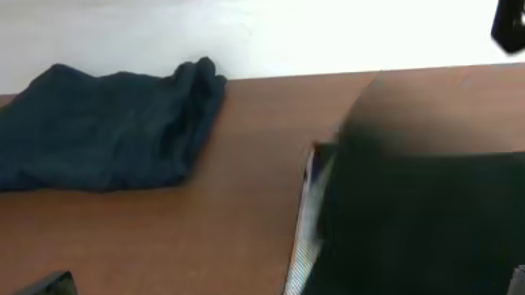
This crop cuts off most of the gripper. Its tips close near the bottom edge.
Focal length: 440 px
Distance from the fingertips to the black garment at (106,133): 428 mm.
